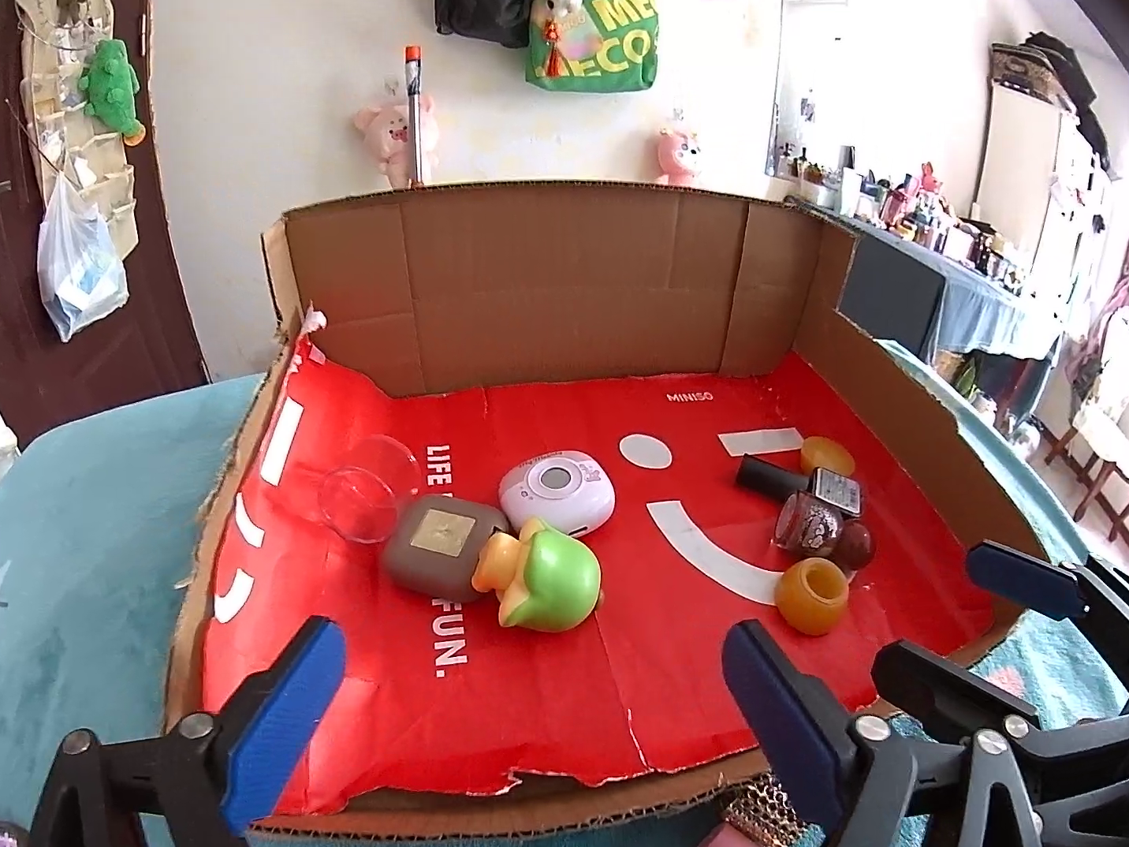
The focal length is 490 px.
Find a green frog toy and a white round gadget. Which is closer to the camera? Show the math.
Green frog toy: at (556, 588), depth: about 17.5 cm
White round gadget: at (556, 498), depth: about 21.5 cm
Depths: 17.5 < 21.5
Closer to the camera: green frog toy
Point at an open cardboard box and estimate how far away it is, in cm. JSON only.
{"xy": [536, 316], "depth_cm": 29.2}
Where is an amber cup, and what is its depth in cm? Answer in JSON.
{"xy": [812, 596], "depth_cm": 18.4}
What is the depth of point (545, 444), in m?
0.280
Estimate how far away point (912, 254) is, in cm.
86.7
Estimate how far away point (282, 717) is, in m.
0.076
